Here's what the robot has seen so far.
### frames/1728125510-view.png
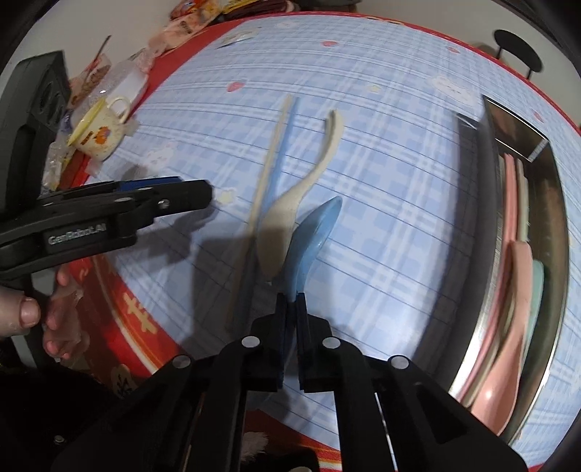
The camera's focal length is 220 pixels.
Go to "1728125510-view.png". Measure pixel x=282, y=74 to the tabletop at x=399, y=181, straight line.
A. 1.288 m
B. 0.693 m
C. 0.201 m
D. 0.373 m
C.
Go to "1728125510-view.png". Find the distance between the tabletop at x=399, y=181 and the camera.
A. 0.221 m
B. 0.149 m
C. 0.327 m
B.
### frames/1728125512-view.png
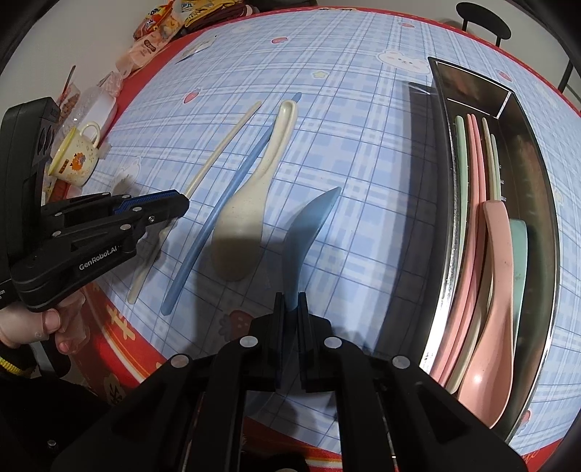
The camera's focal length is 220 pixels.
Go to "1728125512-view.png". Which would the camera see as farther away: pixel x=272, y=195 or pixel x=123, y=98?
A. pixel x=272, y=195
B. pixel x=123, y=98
B.
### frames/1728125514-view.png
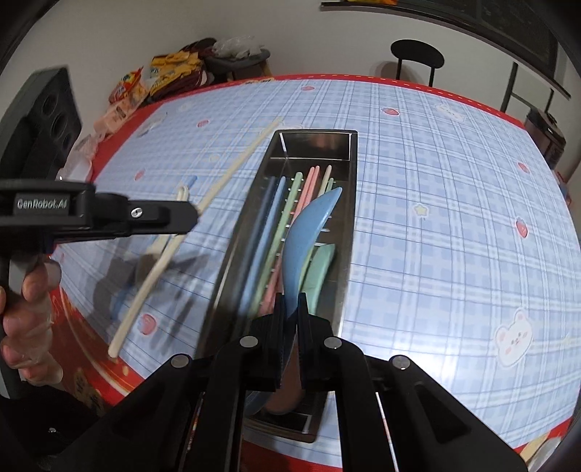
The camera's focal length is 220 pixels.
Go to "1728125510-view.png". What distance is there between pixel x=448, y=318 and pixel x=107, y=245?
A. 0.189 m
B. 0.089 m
A.
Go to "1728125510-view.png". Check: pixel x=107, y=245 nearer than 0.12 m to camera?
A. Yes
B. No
A.
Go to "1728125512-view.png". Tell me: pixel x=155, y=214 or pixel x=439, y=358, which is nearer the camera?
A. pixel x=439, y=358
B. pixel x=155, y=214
A.
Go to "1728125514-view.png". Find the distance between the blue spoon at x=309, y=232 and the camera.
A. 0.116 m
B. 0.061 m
A.
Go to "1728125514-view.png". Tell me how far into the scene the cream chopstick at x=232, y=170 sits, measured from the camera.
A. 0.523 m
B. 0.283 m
B.
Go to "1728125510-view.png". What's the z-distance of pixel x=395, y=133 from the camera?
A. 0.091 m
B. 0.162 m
B.
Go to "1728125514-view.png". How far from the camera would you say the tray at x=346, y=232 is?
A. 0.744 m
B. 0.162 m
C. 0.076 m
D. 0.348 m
B.
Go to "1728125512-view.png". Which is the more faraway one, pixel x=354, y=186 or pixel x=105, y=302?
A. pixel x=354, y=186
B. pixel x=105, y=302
B.
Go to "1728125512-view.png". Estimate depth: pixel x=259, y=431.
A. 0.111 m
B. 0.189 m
A.
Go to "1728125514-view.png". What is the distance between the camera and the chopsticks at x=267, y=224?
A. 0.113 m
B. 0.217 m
B.
